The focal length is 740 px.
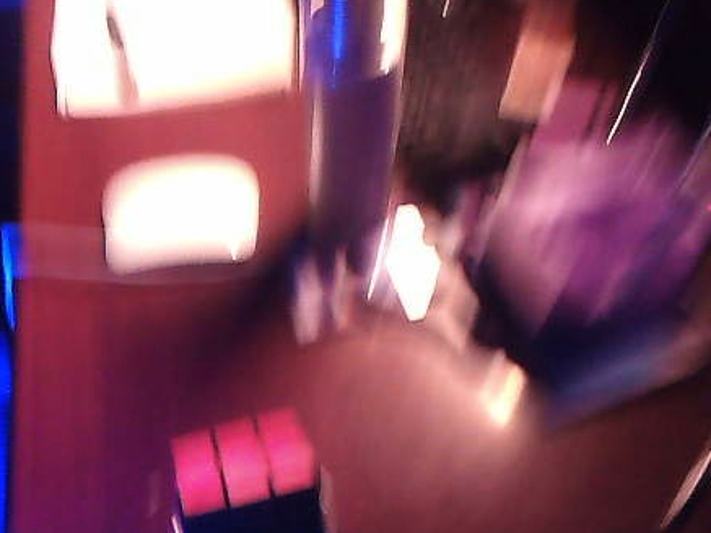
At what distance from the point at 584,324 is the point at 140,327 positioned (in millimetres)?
324

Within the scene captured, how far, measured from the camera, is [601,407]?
1.696 feet

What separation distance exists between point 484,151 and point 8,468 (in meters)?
0.434

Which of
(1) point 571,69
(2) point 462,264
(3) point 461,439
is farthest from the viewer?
(1) point 571,69

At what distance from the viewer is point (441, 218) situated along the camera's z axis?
2.044ft

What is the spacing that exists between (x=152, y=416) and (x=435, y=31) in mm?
480

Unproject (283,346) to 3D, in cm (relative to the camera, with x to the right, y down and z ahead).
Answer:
(-5.2, 5.9, 54.6)

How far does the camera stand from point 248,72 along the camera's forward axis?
0.748 meters

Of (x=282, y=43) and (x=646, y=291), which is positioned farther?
(x=282, y=43)

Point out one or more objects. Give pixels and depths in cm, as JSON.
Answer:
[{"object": "cube", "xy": [246, 519], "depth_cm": 31.7}]

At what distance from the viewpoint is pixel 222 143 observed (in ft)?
2.247

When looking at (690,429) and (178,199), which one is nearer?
(690,429)

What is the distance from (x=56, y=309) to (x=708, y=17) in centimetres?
59.9

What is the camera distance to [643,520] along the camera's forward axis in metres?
0.468

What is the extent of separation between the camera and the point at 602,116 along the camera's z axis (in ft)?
2.298

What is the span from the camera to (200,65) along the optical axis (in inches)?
29.63

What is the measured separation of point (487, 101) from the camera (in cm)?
69.7

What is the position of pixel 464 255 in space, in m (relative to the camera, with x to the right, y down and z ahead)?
(0.089, -0.009, 0.595)
